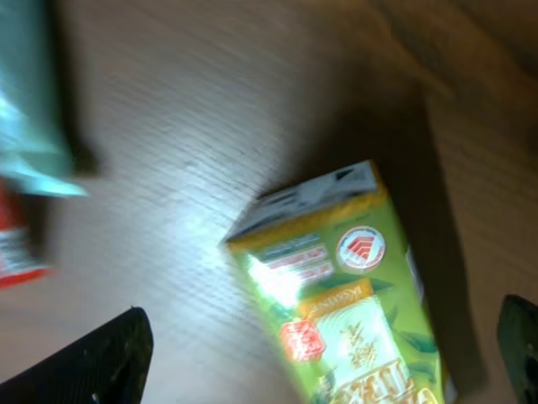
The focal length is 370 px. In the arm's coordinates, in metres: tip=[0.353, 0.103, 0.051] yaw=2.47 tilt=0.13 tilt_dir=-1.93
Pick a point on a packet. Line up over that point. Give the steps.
Packet: pixel (317, 246)
Where the gripper would land: (317, 308)
Error right in the picture ≈ 0.000 m
Error up in the picture ≈ 0.019 m
Picture right, in the arm's axes = (cos(yaw), sin(yaw)) = (cos(2.47), sin(2.47)) = (-0.783, 0.622)
Picture up, in the arm's axes = (-sin(yaw), cos(yaw)) = (-0.622, -0.783)
Move = error right × picture right + error up × picture up = 0.000 × (-0.783, 0.622) + 0.019 × (-0.622, -0.783) = (-0.012, -0.015) m
Goal = tip + move = (0.353, 0.103) + (-0.012, -0.015) = (0.341, 0.088) m
Length of the move = √((-0.012)² + (-0.015)²) = 0.019 m
Lined up before moving (within 0.02 m)? 0.019 < 0.02, so yes
